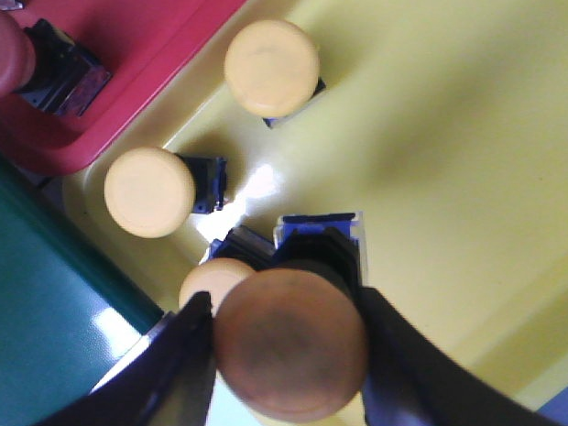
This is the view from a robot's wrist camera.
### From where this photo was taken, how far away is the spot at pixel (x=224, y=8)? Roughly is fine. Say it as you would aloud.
Twenty-two centimetres

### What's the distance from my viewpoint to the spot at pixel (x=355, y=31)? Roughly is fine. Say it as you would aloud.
Twenty-five centimetres

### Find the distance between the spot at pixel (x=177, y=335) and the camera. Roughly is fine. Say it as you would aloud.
Nine centimetres

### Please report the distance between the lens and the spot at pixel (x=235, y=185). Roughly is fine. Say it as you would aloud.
Twenty-six centimetres

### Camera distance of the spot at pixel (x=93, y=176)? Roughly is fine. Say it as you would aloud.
Twenty-four centimetres

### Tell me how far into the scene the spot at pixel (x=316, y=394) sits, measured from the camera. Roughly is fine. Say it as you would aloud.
Ten centimetres

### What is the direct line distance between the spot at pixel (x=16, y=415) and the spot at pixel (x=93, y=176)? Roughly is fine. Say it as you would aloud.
Twelve centimetres

